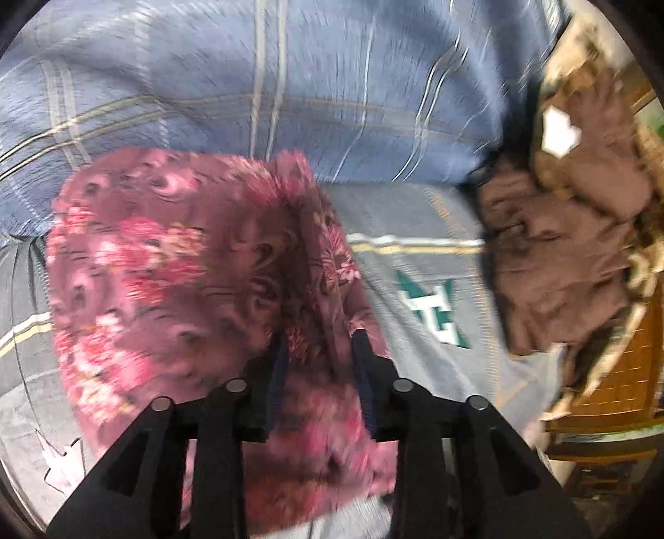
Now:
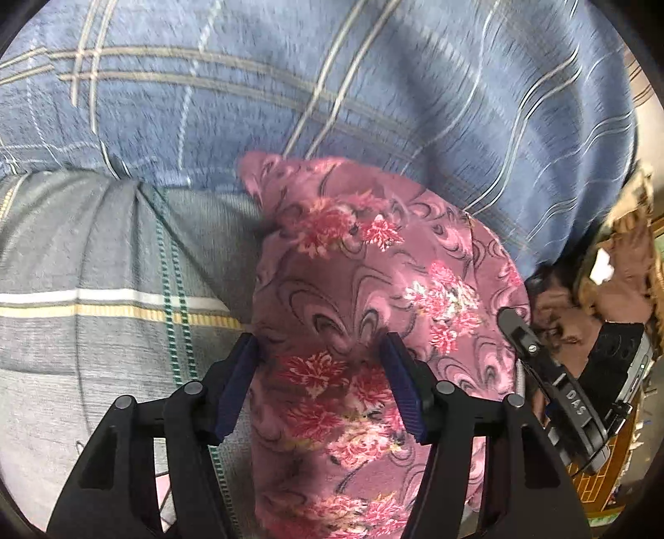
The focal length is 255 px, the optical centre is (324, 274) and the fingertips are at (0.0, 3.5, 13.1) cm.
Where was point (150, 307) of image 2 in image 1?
[43, 322]
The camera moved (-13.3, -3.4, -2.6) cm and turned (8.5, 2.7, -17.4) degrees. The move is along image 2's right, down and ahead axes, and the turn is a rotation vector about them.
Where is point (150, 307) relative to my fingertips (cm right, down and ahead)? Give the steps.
In image 1: (43, 322)
Lens distortion: too large to triangulate
Estimated depth ≈ 11.1 cm
Right of the camera ≈ -9.2 cm
Down from the camera ≈ 1.7 cm
From the fingertips = (right, down, depth) - fingertips = (-9.2, 1.7, 11.1) - (0.0, 3.5, 13.1) = (-9.2, -1.8, -2.0) cm
Would the fingertips close on that exact spot? no
